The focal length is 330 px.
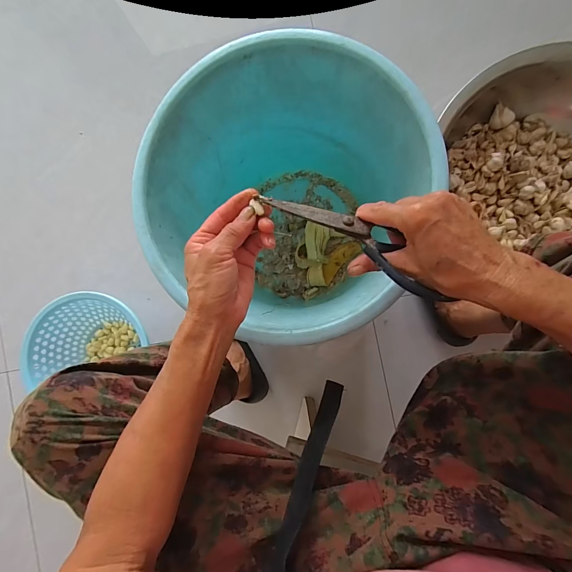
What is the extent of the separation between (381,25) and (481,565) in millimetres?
802

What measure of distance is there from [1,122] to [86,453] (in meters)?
0.779

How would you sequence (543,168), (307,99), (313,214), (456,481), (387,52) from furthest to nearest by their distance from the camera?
1. (387,52)
2. (543,168)
3. (307,99)
4. (456,481)
5. (313,214)

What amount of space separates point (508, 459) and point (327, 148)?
496 millimetres

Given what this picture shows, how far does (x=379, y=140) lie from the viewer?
43.6 cm

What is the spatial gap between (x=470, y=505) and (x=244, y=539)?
20.9 centimetres

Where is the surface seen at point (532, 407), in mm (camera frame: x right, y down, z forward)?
(231, 114, 308)

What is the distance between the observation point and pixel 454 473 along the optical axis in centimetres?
32.8

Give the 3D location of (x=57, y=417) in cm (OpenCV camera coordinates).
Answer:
(-18.4, 10.6, 26.5)

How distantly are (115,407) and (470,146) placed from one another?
66.2 centimetres

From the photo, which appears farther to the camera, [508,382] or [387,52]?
[387,52]

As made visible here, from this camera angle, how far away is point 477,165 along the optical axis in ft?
1.886

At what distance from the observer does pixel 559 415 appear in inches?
11.26

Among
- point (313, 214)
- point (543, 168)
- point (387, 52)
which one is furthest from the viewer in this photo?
point (387, 52)

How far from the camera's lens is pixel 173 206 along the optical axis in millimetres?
430

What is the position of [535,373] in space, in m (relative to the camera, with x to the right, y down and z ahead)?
(0.222, 0.078, 0.293)

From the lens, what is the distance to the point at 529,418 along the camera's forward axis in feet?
1.027

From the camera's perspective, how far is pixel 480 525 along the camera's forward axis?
0.929 ft

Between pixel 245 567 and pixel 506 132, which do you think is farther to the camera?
pixel 506 132

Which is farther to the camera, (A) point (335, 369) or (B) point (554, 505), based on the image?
(A) point (335, 369)

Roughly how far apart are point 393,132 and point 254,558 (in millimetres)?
478

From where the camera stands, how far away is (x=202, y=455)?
0.306 metres

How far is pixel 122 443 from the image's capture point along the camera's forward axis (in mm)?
257
